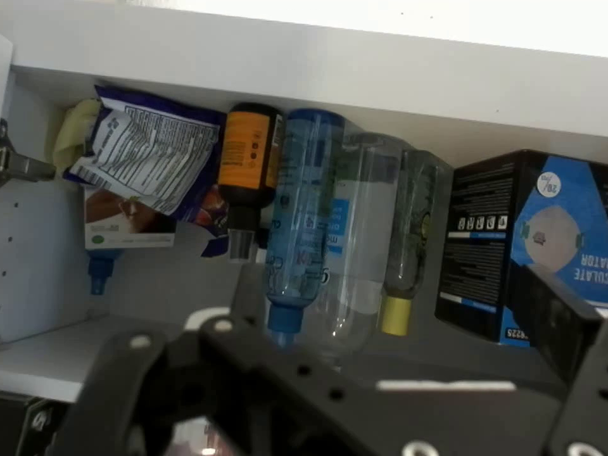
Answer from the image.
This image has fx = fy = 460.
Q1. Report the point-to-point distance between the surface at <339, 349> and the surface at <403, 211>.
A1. 13.4 centimetres

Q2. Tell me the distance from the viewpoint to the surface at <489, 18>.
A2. 64.1 centimetres

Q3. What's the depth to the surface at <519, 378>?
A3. 54.7 centimetres

